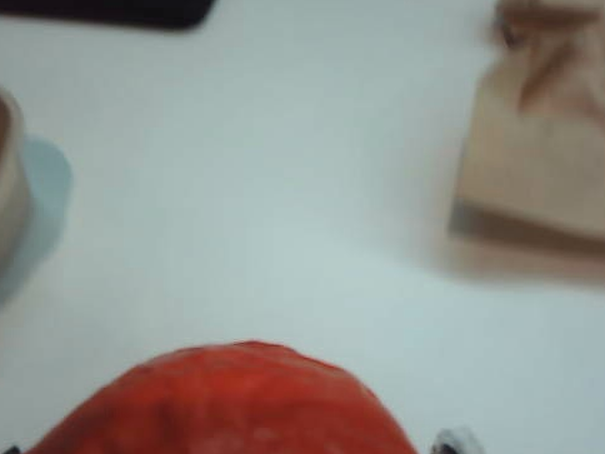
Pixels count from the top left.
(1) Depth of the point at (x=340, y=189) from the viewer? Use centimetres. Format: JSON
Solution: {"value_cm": 27.7}
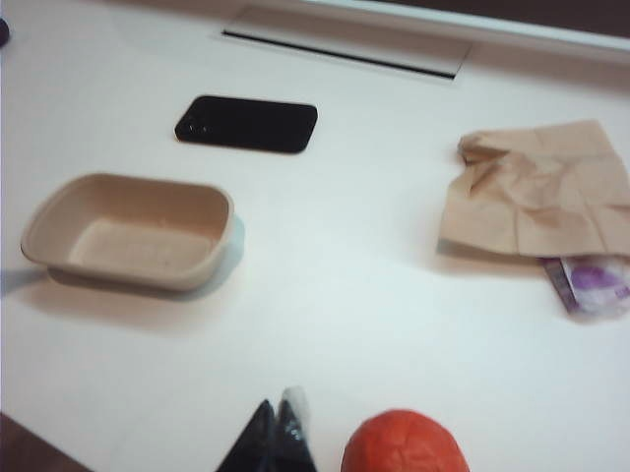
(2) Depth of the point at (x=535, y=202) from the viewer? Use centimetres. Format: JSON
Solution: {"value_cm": 41.5}
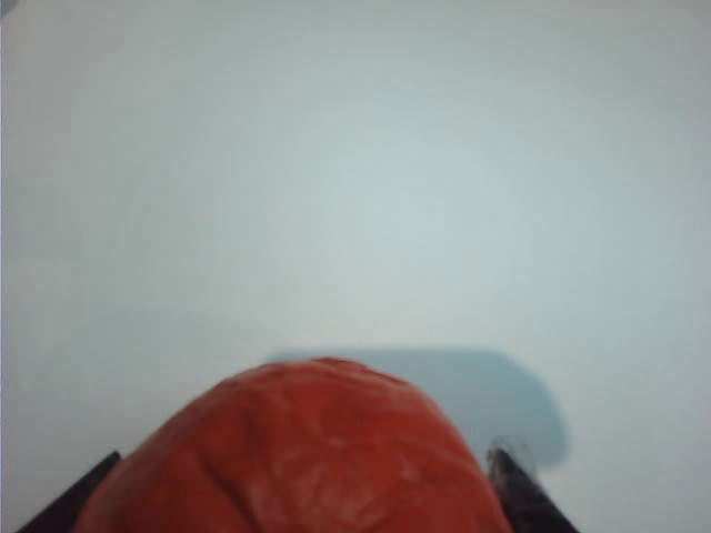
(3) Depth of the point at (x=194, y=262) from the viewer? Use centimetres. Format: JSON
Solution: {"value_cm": 15.1}
